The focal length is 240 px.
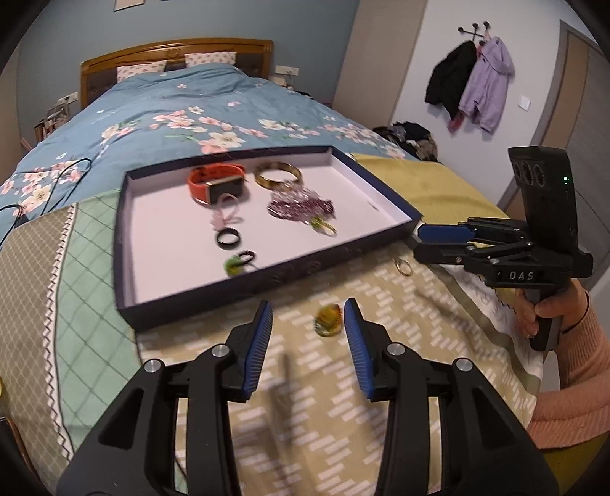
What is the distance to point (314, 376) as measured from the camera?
0.135 m

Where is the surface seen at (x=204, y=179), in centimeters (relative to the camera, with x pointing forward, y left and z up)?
(25.8, 12.6, 8.1)

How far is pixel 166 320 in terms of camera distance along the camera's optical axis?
0.432 feet

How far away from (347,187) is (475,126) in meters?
1.609

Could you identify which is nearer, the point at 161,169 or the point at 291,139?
the point at 161,169

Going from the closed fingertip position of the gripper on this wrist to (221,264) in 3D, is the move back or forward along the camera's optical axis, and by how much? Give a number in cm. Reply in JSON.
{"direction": "forward", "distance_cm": 5.2}

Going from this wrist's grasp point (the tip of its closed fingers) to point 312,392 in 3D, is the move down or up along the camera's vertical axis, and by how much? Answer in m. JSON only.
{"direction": "down", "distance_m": 0.057}

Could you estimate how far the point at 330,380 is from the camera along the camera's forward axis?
13.5 centimetres

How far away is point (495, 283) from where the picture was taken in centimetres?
12.2

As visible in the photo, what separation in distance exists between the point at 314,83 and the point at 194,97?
1677 millimetres

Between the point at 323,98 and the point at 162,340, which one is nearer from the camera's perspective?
the point at 162,340

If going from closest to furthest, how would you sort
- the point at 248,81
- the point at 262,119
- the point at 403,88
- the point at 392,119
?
1. the point at 262,119
2. the point at 248,81
3. the point at 403,88
4. the point at 392,119

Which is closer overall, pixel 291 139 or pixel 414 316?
pixel 414 316

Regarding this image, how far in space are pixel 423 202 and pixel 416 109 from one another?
1.766 m

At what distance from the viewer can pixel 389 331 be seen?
6.65 inches

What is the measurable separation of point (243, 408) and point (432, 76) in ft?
6.565

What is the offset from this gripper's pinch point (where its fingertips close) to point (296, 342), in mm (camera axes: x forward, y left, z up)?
(20, 7, -31)

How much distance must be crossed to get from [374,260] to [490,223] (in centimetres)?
13.3

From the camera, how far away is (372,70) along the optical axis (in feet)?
5.780

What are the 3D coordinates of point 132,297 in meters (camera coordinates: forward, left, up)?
(0.136, 0.130, -0.038)

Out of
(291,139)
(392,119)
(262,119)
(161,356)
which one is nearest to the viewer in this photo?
(161,356)

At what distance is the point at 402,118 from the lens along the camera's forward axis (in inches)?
67.51

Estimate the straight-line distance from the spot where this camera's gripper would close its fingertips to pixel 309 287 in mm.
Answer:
56

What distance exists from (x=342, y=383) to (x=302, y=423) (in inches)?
1.52

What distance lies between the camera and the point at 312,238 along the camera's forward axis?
0.228 meters

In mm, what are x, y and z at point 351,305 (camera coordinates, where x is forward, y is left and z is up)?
(114, -22, -30)

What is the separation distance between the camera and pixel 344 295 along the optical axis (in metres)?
0.188
